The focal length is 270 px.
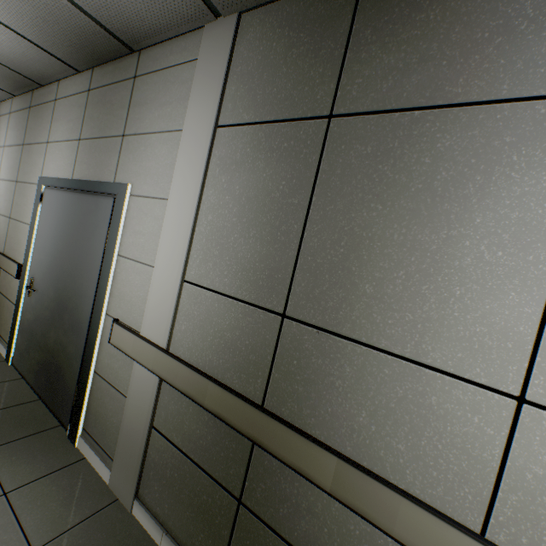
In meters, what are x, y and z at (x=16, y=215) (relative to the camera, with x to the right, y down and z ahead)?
(-3.29, -0.74, 3.51)

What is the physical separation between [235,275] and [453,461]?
48.5 inches

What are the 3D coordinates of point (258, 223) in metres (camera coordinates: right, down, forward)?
(-0.08, -0.27, 1.50)

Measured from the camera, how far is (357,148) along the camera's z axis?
4.09 feet

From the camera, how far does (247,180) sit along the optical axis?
5.14ft

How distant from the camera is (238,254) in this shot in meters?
1.56

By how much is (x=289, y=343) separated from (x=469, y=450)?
77 centimetres

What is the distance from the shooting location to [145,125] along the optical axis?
2141mm

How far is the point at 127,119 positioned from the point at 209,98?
992 millimetres

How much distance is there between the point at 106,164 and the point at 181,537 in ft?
9.20

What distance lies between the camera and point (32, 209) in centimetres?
323

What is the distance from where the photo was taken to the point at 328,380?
123 cm

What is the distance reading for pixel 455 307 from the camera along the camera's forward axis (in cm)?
100

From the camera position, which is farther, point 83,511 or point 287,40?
point 83,511

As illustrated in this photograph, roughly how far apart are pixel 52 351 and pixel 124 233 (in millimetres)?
1503

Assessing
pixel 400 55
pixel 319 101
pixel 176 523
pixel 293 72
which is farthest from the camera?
pixel 176 523

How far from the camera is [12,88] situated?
11.8 feet

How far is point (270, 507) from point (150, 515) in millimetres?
967

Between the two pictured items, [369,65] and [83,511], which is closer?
[369,65]

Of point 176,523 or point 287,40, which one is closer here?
point 287,40

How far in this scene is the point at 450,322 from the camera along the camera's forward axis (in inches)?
39.7

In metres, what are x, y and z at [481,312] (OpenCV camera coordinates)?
(0.74, 0.14, 0.96)

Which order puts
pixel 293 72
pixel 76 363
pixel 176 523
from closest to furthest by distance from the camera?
pixel 293 72
pixel 176 523
pixel 76 363
